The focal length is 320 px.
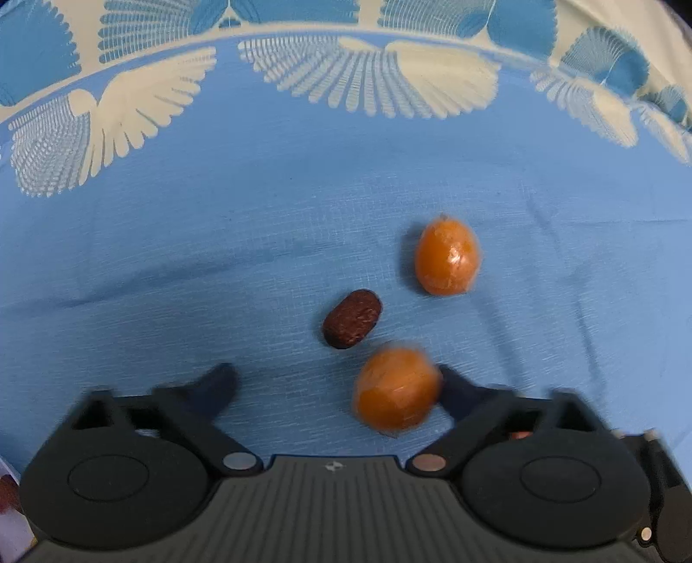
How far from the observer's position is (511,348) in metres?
0.160

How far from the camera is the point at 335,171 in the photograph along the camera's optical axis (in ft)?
0.649

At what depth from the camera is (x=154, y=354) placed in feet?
0.497

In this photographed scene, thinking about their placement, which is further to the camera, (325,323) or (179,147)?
(179,147)

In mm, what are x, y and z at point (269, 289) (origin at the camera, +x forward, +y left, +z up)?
(168, 36, 0)

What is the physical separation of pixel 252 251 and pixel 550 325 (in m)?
0.183

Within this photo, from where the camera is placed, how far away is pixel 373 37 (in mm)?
267

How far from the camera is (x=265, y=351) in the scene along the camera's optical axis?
156mm

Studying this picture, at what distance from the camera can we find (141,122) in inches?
8.35

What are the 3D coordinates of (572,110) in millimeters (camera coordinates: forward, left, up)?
(263, -282, 214)

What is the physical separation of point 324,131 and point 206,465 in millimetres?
216

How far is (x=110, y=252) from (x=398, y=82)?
0.268 meters

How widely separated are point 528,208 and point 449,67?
18.3cm

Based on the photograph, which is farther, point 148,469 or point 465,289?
point 465,289

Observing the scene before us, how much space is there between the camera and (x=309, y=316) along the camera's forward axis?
0.163 meters

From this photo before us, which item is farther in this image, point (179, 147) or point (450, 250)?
point (179, 147)

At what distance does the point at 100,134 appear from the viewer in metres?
0.208

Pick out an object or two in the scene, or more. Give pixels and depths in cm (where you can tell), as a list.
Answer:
- blue cloth [216, 260]: 17.2 cm
- pale plate [11, 534]
- dark date [353, 319]: 14.9 cm
- wrapped orange fruit [396, 392]: 12.2 cm
